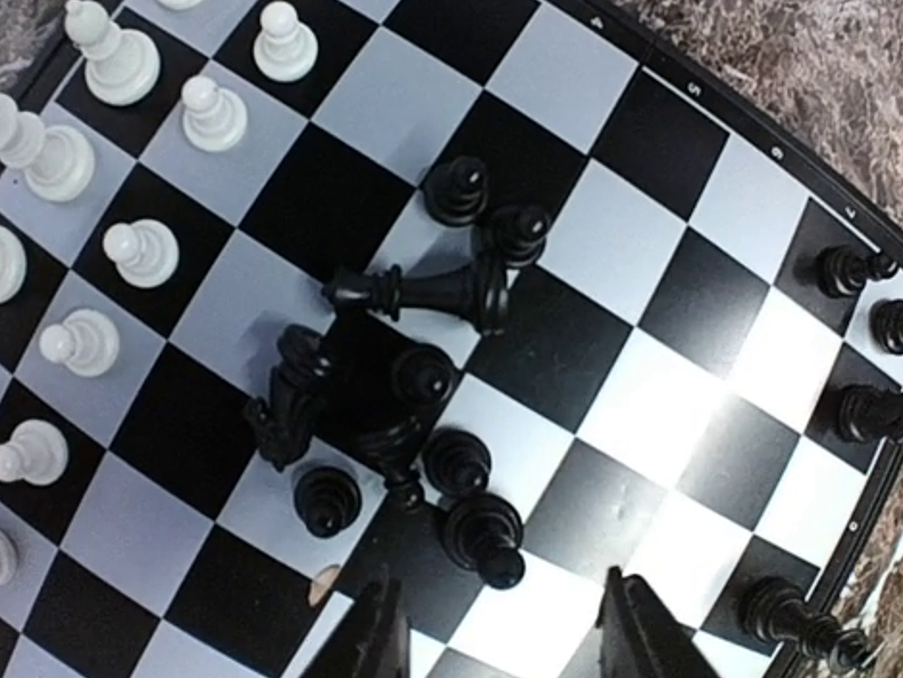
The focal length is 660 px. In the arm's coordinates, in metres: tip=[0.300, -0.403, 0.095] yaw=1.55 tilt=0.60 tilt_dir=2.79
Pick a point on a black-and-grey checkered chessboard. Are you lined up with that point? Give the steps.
Black-and-grey checkered chessboard: pixel (645, 403)
Spot straight below the gripper: (457, 531)
Error right in the image ≈ 0.050 m
Error up in the image ≈ 0.026 m
Image right, in the arm's axes = (cos(yaw), sin(yaw)) = (cos(1.55), sin(1.55)) = (0.021, 1.000)
Image up, in the arm's axes = (-sin(yaw), cos(yaw)) = (-1.000, 0.021)
Move = error right × image right + error up × image up = 0.050 × (0.021, 1.000) + 0.026 × (-1.000, 0.021) = (-0.025, 0.051) m
New position = tip + move = (0.300, -0.403) + (-0.025, 0.051) = (0.275, -0.352) m
Distance to move = √((-0.025)² + 0.051²) = 0.057 m
Lined up (within 0.02 m)? 0.057 ≥ 0.02, so no
